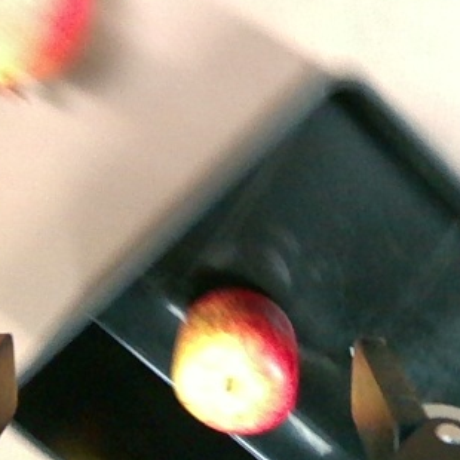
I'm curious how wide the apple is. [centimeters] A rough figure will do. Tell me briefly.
Approximately 7 centimetres.
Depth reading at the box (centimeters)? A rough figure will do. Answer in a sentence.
The camera is 33 centimetres from the box.
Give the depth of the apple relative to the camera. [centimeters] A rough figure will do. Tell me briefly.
Close to 29 centimetres.
